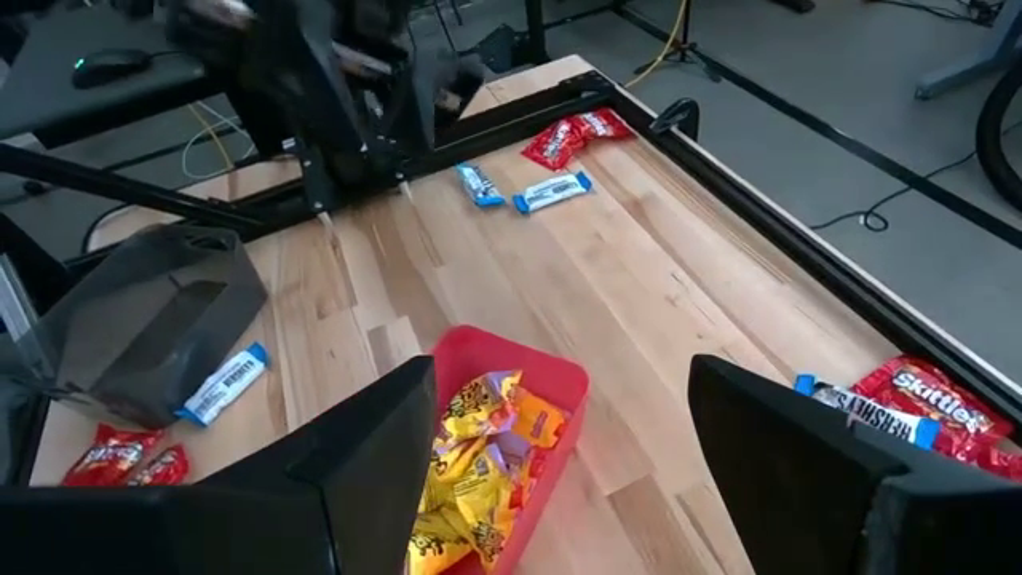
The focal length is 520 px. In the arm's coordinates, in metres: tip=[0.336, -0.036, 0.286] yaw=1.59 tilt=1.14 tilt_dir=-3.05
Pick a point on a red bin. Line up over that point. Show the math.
Red bin: at (473, 352)
Spot straight below the gripper: below the picture
Error right in the picture ≈ -0.089 m
Error up in the picture ≈ 0.201 m
Picture right, in the arm's axes = (cos(yaw), sin(yaw)) = (cos(1.59), sin(1.59)) = (-0.019, 1.000)
Picture up, in the arm's axes = (-sin(yaw), cos(yaw)) = (-1.000, -0.019)
Move = error right × picture right + error up × picture up = -0.089 × (-0.019, 1.000) + 0.201 × (-1.000, -0.019) = (-0.199, -0.093) m
Target = tip + move = (0.336, -0.036) + (-0.199, -0.093) = (0.137, -0.129) m
Length of the move = √((-0.199)² + (-0.093)²) = 0.220 m
Lined up before moving (within 0.02 m)? 0.220 ≥ 0.02, so no
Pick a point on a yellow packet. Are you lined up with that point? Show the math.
Yellow packet: at (476, 416)
Spot straight below the gripper: below the picture
Error right in the picture ≈ -0.081 m
Error up in the picture ≈ 0.138 m
Picture right, in the arm's axes = (cos(yaw), sin(yaw)) = (cos(1.59), sin(1.59)) = (-0.019, 1.000)
Picture up, in the arm's axes = (-sin(yaw), cos(yaw)) = (-1.000, -0.019)
Move = error right × picture right + error up × picture up = -0.081 × (-0.019, 1.000) + 0.138 × (-1.000, -0.019) = (-0.136, -0.084) m
Target = tip + move = (0.336, -0.036) + (-0.136, -0.084) = (0.200, -0.120) m
Length of the move = √((-0.136)² + (-0.084)²) = 0.160 m
Lined up (within 0.02 m)? 0.160 ≥ 0.02, so no
